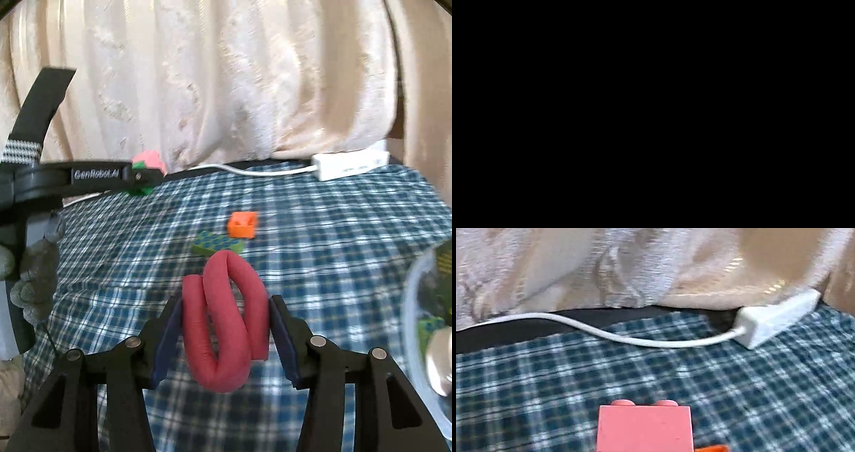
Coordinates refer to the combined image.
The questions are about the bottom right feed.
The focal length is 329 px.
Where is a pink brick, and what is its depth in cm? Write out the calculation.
Location: (643, 431)
Opposite edges: (597, 429), (691, 429)
Size in the image = 691 - 597 = 94 px
Real size ≈ 3.1 cm
Distance from the camera = focal length * real size / size in the image = 329 * 3.1 / 94 = 10.8 cm
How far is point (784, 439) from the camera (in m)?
0.283
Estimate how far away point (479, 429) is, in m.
0.258
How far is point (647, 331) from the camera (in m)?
0.387
